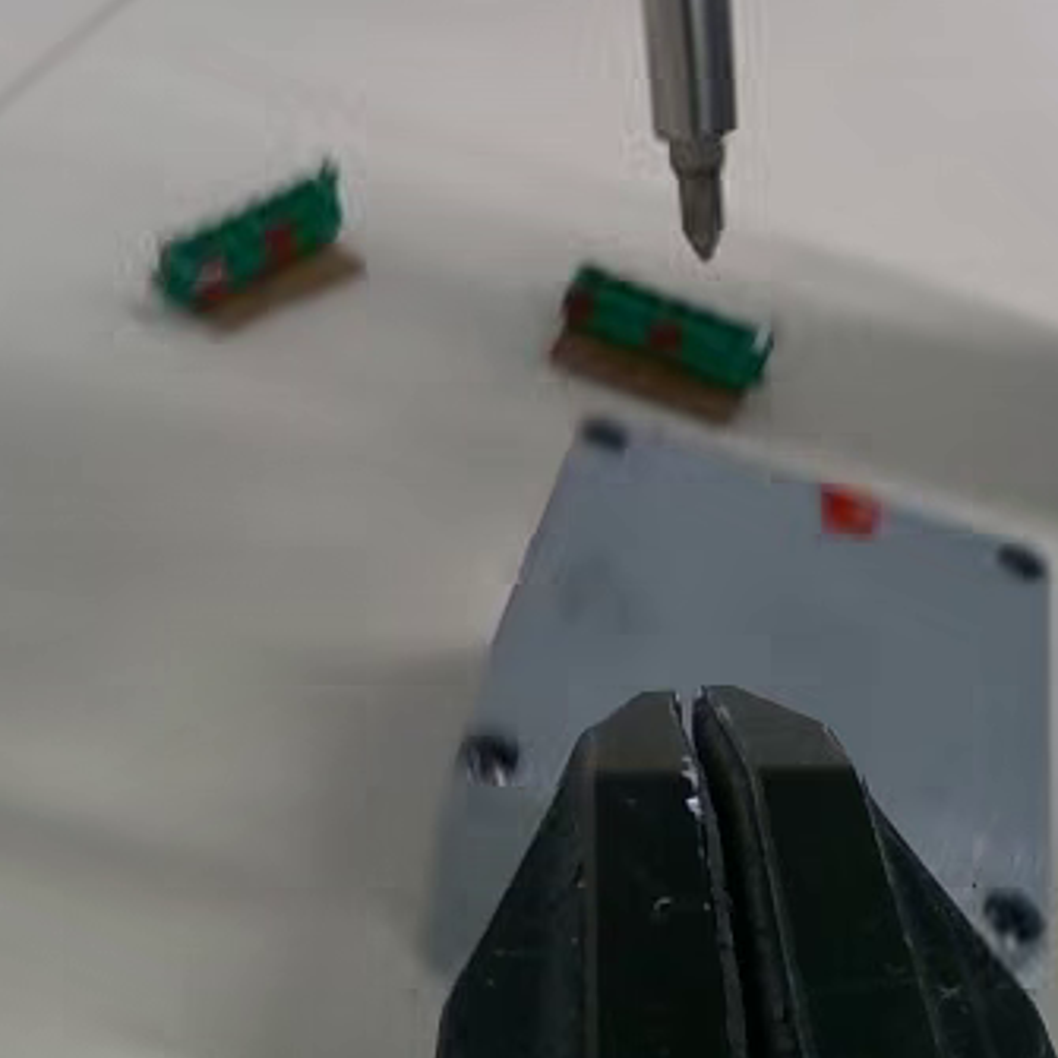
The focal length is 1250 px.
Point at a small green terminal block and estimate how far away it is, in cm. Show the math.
Position in the image: (285, 225)
Endpoints: (158, 290), (339, 199)
Size in pixels = √((339 − 158)² + (290 − 199)²) = 203 px
True size ≈ 4.4 cm
Distance from the camera = focal length × true size / size in pixels = 1250 × 4.4 / 203 = 27.1 cm
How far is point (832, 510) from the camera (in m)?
0.18
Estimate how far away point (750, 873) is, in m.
0.07
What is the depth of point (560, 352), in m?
0.27
